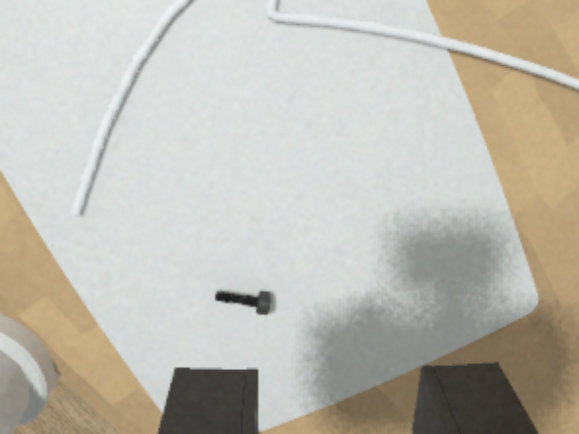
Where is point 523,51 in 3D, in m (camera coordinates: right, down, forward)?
(0.144, -0.099, 0.343)

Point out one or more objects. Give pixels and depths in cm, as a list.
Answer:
- bolt [247,302]: 38.1 cm

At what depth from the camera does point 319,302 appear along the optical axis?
0.394m

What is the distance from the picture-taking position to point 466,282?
39.4 centimetres

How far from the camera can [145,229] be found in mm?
371

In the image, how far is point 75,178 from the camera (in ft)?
1.173

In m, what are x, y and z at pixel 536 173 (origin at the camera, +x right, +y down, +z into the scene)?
(0.161, -0.026, 0.371)

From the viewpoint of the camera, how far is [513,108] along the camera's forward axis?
355 millimetres

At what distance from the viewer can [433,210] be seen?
0.374 m

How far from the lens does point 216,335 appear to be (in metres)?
0.401

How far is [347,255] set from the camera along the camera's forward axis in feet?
1.256
